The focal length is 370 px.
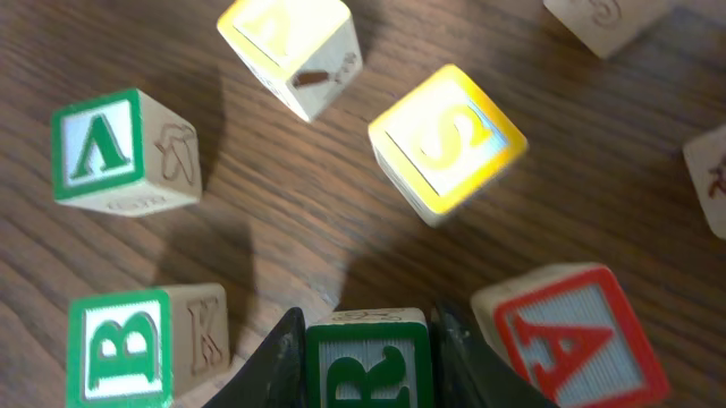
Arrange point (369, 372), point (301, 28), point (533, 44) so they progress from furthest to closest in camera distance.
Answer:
point (533, 44) → point (301, 28) → point (369, 372)

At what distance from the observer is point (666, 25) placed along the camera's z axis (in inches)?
4.77

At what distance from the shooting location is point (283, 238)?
12.6 centimetres

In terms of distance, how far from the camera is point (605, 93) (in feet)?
0.393

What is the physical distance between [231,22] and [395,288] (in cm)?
9.6

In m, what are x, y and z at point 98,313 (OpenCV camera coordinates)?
(-0.070, 0.030, 0.098)

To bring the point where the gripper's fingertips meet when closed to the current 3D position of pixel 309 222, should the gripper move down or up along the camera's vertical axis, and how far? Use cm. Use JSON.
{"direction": "up", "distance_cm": 2.8}

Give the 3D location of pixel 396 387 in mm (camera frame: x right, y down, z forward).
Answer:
(8, 39, 77)

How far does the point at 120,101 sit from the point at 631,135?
0.520 feet

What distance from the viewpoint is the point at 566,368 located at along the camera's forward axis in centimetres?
8.0

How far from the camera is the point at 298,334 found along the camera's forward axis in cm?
8.6

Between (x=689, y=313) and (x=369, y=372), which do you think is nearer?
(x=369, y=372)

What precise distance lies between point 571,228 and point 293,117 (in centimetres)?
10.0

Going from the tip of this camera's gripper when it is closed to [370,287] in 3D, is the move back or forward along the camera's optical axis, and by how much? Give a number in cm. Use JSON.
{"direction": "forward", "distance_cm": 2.4}

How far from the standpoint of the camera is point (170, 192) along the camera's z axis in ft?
0.381

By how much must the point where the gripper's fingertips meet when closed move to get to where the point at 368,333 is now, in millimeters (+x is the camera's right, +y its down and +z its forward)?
(2, -7, -16)

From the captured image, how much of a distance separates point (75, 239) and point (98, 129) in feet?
0.177

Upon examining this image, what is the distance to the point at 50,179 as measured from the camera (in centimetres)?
14.3

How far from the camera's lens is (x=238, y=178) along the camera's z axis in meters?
0.132

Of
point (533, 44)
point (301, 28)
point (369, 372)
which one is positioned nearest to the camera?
point (369, 372)

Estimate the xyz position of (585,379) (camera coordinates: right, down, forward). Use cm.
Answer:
(4.9, 3.8, 7.9)

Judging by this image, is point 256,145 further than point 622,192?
Yes

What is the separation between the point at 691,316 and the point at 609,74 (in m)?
0.078

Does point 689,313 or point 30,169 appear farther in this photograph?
point 30,169

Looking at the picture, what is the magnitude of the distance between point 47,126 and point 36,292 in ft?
0.218

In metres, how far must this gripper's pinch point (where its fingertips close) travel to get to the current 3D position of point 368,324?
0.018

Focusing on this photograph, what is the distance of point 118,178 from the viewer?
0.104 metres
